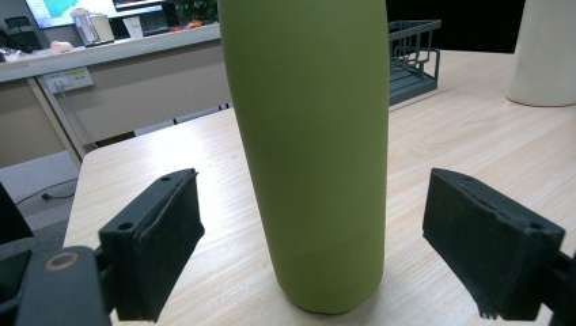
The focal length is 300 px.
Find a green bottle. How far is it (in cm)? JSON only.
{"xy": [306, 56], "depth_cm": 10.3}
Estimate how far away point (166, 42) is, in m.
1.430
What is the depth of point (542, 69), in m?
0.363
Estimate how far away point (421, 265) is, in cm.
19.7
